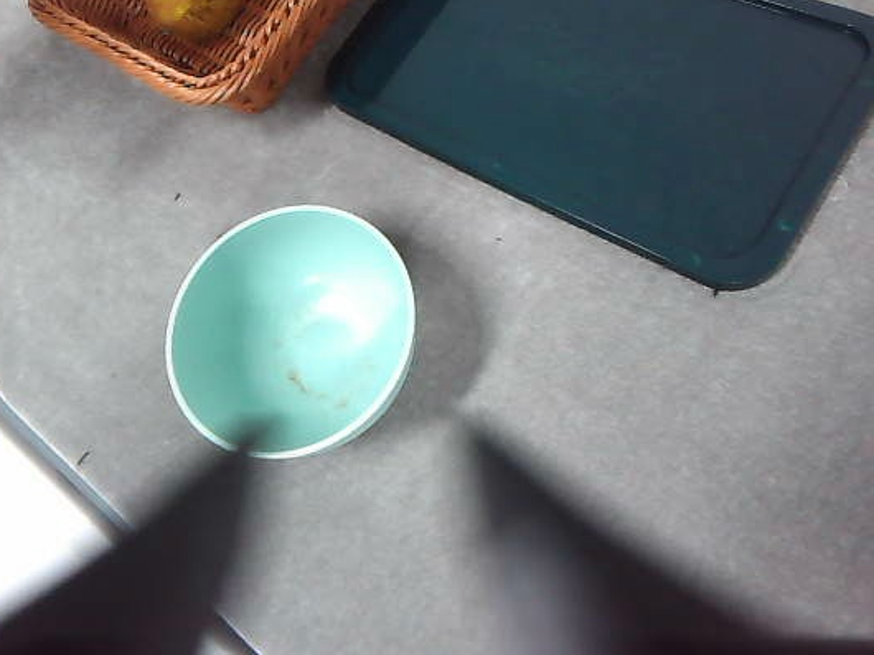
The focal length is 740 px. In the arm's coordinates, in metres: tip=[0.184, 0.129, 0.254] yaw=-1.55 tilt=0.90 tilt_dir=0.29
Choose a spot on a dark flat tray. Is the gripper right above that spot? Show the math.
Dark flat tray: at (610, 86)
Going straight down, the gripper lands at: (526, 571)
Gap right in the picture ≈ 0.069 m
Gap up in the picture ≈ 0.236 m
Picture right, in the arm's axes = (cos(yaw), sin(yaw)) = (cos(-1.55), sin(-1.55)) = (0.021, -1.000)
Picture up, in the arm's axes = (-sin(yaw), cos(yaw)) = (1.000, 0.021)
Move = gap right * picture right + gap up * picture up = 0.069 * (0.021, -1.000) + 0.236 * (1.000, 0.021) = (0.237, -0.064) m
New position = tip + move = (0.184, 0.129) + (0.237, -0.064) = (0.421, 0.065) m
Length of the move = sqrt(0.237^2 + (-0.064)^2) = 0.245 m
Lined up (within 0.02 m)? 0.245 >= 0.02, so no
